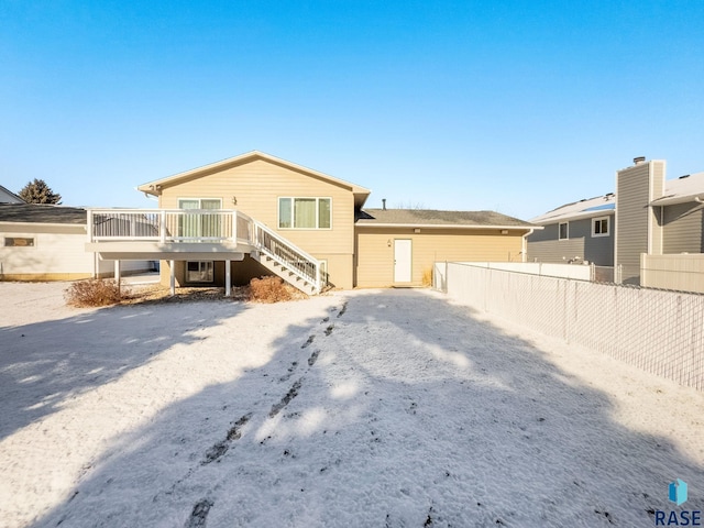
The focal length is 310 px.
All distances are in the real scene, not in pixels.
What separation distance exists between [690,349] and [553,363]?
148cm

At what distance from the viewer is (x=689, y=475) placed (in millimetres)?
2371

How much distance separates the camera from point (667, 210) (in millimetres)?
13234

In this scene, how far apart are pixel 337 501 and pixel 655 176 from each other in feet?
59.4

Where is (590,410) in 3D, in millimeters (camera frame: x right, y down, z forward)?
(2534, 1562, 3318)

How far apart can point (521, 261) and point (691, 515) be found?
14970 mm

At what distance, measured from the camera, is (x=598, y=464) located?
2.48 m

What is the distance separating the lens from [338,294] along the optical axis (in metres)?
11.8

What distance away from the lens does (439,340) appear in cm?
588

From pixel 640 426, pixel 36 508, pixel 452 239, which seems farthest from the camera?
pixel 452 239

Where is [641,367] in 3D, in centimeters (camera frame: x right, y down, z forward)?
(408, 146, 439)

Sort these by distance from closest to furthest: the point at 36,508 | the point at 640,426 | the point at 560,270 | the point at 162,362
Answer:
the point at 36,508, the point at 640,426, the point at 162,362, the point at 560,270

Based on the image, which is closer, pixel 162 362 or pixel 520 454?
pixel 520 454

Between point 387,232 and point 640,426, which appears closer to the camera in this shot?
point 640,426

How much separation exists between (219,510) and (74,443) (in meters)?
1.84

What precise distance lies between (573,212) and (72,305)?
78.2 feet

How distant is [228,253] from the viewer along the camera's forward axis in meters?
10.1

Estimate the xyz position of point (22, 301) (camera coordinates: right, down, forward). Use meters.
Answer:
(-10.67, 1.23, 10.10)

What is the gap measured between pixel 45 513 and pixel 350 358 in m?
3.54

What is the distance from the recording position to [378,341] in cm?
584

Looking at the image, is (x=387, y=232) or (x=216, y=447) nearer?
(x=216, y=447)

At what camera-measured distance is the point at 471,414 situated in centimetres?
327

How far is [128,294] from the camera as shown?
35.6 feet
